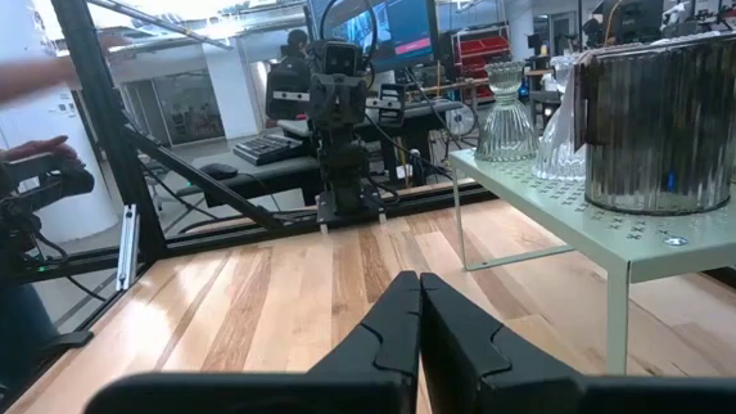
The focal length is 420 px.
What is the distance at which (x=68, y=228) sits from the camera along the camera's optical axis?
338.1 cm

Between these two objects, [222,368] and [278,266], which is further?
[278,266]

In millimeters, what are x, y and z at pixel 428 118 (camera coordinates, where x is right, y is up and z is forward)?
(170, 246, 1169)

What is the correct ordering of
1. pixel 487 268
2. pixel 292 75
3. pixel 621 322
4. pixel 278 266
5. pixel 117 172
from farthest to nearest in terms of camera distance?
pixel 117 172
pixel 278 266
pixel 292 75
pixel 487 268
pixel 621 322

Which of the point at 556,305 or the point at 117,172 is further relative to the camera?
the point at 117,172

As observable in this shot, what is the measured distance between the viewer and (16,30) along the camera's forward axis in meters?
3.249

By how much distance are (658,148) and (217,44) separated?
4392mm

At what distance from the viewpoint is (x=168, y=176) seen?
2.629 feet

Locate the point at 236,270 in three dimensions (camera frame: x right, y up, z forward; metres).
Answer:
(-0.203, -0.099, 0.650)

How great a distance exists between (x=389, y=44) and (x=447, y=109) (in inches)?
9.58

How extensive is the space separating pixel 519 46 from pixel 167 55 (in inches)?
137.65

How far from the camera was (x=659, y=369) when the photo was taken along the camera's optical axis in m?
0.315

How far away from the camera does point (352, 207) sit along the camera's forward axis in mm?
765

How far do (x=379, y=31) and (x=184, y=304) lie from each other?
853 millimetres

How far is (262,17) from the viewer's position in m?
4.114

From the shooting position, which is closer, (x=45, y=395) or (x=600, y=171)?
(x=600, y=171)

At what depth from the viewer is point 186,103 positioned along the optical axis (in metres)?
4.079

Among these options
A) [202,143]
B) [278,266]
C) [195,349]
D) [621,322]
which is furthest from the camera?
[202,143]

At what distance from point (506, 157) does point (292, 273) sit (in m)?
0.348

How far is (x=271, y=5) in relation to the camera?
410.7cm

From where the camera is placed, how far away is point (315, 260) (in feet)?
2.102

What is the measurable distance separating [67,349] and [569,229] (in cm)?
56.3

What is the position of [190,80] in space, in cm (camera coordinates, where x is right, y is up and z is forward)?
(-169.7, 121.1, 405.2)
